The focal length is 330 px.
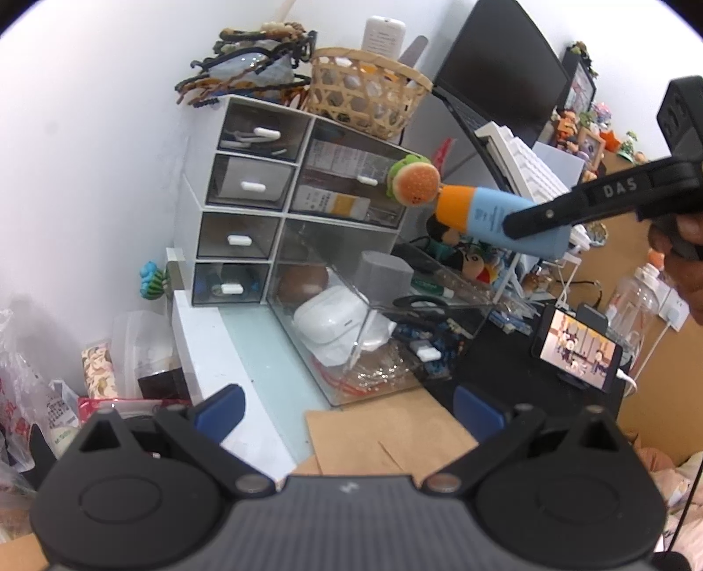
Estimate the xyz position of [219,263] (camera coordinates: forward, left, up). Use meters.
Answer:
(0.270, 0.115, 0.040)

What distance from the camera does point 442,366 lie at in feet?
0.949

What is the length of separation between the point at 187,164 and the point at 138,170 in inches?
2.80

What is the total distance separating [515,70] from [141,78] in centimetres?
58.9

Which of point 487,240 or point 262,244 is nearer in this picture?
point 487,240

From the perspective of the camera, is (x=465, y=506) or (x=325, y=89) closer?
(x=465, y=506)

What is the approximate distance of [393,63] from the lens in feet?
0.696

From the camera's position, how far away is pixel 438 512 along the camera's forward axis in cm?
4.9

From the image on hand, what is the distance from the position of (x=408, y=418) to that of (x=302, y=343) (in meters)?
0.105

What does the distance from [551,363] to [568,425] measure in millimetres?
379

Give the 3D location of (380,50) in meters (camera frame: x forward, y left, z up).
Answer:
(0.289, -0.036, 0.302)

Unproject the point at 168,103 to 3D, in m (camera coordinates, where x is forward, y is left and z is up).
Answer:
(0.280, 0.213, 0.241)

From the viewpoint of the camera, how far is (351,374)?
21.6 centimetres

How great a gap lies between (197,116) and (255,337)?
0.860ft

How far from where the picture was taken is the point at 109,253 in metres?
0.333

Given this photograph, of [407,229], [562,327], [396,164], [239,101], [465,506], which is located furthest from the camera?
[407,229]

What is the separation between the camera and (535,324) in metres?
0.543

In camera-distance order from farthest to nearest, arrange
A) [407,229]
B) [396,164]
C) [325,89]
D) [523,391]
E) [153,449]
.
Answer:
[407,229] → [523,391] → [396,164] → [325,89] → [153,449]

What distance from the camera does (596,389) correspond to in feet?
1.213

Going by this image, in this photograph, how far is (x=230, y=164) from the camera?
0.228 m

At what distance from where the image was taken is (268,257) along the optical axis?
29.6 cm

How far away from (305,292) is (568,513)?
24.7 centimetres

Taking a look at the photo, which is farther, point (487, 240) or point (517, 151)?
point (517, 151)
